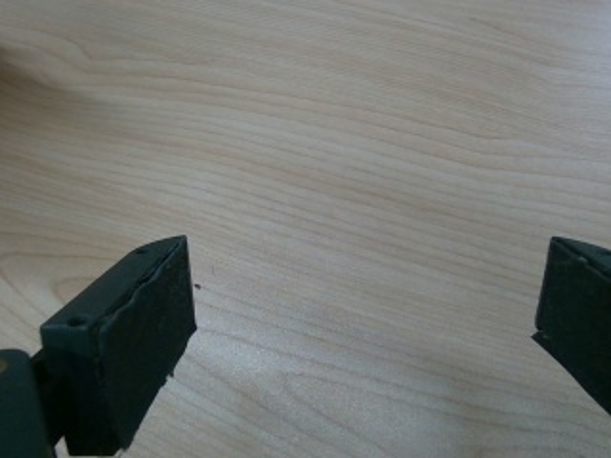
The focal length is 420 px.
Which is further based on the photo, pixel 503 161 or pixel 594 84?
pixel 594 84

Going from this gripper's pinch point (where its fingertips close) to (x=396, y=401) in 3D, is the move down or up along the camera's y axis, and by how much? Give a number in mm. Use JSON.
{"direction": "down", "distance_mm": 44}

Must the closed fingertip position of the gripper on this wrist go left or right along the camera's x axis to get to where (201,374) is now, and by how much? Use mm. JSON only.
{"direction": "left", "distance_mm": 46}

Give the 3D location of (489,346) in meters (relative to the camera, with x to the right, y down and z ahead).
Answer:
(0.057, 0.037, 0.126)

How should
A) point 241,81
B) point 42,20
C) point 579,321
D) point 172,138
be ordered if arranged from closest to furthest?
point 579,321
point 172,138
point 241,81
point 42,20

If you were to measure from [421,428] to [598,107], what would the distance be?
167 mm

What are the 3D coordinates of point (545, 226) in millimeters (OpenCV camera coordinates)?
(89, -1, 149)

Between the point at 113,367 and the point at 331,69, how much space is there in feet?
0.606

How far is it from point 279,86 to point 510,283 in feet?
0.459

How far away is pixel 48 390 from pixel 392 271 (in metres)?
0.106

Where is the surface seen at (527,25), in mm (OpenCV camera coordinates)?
(125, -114, 225)

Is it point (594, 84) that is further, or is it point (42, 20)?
point (42, 20)

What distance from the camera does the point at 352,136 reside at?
0.183 metres

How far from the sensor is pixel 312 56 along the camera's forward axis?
22.0 centimetres

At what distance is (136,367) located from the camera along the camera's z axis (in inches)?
2.85

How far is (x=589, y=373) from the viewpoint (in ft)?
0.231

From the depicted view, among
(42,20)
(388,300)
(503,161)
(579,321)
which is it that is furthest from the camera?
(42,20)

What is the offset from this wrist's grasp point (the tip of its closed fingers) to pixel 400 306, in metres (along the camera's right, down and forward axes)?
(0.016, 0.019, 0.024)

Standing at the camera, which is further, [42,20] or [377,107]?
[42,20]

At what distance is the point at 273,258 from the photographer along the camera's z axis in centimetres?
15.0

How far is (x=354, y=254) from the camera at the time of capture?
0.148 m

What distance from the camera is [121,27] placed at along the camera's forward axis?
24.9 centimetres

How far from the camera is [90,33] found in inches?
9.71

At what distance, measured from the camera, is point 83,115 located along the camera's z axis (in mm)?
204

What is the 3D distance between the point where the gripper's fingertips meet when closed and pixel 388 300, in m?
0.034

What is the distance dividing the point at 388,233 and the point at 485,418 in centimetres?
6.8

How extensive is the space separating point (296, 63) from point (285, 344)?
0.149 m
